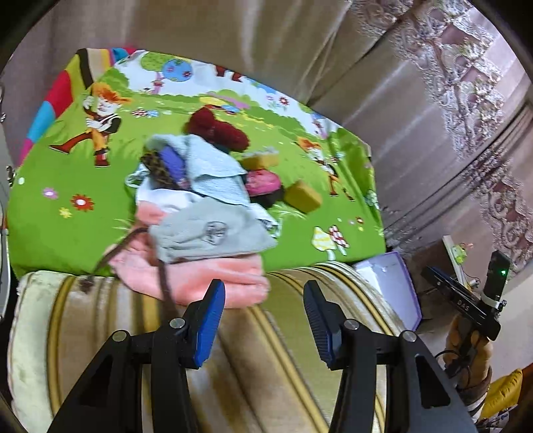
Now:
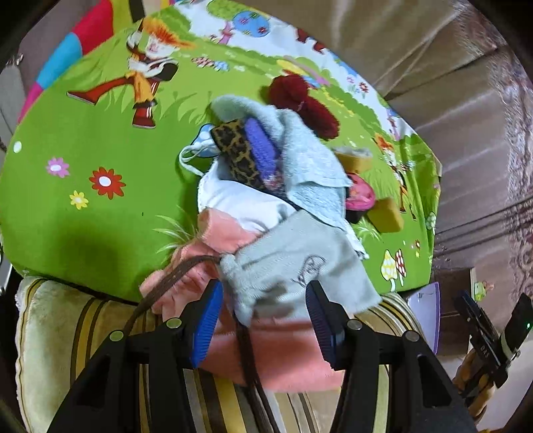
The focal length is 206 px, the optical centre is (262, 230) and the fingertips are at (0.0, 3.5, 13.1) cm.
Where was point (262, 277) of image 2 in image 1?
[174, 235]
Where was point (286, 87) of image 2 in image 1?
[197, 119]
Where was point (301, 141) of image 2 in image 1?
[198, 151]
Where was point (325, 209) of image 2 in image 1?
[226, 193]
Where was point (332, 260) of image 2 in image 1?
[237, 226]
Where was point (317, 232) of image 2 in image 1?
[220, 209]
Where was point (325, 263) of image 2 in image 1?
[230, 228]
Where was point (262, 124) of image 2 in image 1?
[173, 148]
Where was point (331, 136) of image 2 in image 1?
[242, 147]
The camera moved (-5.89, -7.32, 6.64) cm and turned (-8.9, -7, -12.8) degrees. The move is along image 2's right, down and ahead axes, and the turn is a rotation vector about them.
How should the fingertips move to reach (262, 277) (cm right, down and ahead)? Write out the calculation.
Match in image 1: (174, 235)
Lens distortion: small
Corrected for the turn = (174, 235) rotated by (8.9, 7, 12.8) degrees = (206, 187)
Shift in y = 187 - 277 = -90 px
Pixels from centre = 187 - 230 = -43 px
Depth = (focal length * move down - pixels from centre * move ahead) / shift = (206 * (-7.32) - (-43) * 6.64) / (-90) = (-1507.92 - (-285.52)) / (-90) = -1222.4 / (-90) = 13.6 cm
Right of the camera = (x - centre x) * depth / focal length = (262 - 262) * 13.6 / 206 = 0.0 cm
Down from the camera = (y - centre y) * depth / focal length = (277 - 230) * 13.6 / 206 = 3.1 cm
Offset = (right, down, depth) - fingertips = (0.0, 3.1, 13.6) - (0.0, 3.5, 13.1) = (0.0, -0.4, 0.5) cm
Would the fingertips close on that exact spot? maybe
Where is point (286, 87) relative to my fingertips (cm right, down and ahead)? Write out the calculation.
Match in image 1: (197, 119)
Lens distortion: too large to triangulate
Estimated depth: about 22.8 cm
Right of the camera: about 3.3 cm
Down from the camera: about -19.3 cm
Offset = (right, down, depth) - fingertips = (3.3, -19.3, 22.8) - (0.0, 3.5, 13.1) = (3.3, -22.8, 9.7) cm
Would the fingertips close on that exact spot? no
